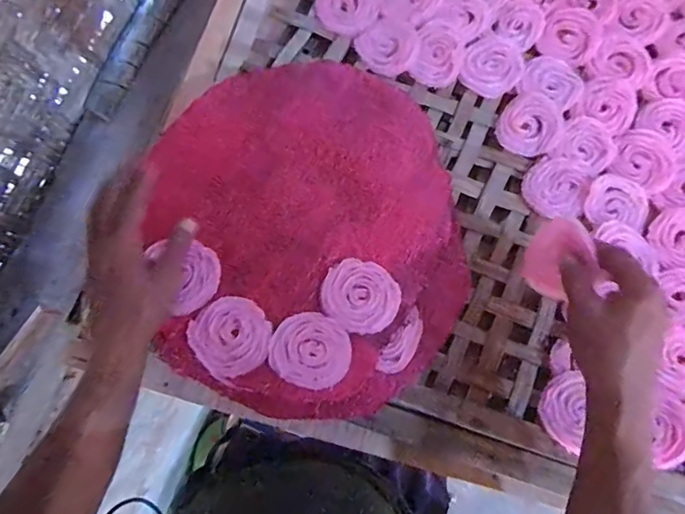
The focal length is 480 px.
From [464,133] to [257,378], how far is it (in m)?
0.345

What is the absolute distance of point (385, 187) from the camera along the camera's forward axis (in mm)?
515

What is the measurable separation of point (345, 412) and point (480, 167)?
30.1 centimetres

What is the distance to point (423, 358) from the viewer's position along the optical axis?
18.86 inches

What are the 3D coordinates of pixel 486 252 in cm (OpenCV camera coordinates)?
(15.4, -0.5, 51.5)

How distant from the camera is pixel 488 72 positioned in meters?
0.553

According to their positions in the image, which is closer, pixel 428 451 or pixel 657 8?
pixel 428 451

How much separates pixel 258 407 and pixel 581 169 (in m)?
0.422

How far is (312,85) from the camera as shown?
0.547 metres

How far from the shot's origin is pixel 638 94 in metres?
0.546

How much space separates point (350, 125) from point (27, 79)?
0.421 metres

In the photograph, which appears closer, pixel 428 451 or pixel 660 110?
pixel 428 451

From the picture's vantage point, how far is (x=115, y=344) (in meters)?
0.388

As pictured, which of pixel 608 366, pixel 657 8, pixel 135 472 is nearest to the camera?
pixel 608 366

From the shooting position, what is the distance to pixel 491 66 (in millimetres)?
553

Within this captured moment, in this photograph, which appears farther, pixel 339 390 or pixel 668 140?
pixel 668 140

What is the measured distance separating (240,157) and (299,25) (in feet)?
0.604

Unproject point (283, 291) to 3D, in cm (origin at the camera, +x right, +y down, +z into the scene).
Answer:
(-5.9, 3.5, 48.6)

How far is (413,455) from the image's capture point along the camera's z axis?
48.2cm

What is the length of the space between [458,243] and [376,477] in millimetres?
320

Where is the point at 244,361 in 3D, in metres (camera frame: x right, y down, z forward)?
(-0.092, 0.098, 0.458)

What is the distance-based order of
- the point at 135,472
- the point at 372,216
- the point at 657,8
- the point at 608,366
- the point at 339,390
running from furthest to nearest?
the point at 135,472, the point at 657,8, the point at 372,216, the point at 339,390, the point at 608,366

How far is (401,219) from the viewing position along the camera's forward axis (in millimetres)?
508
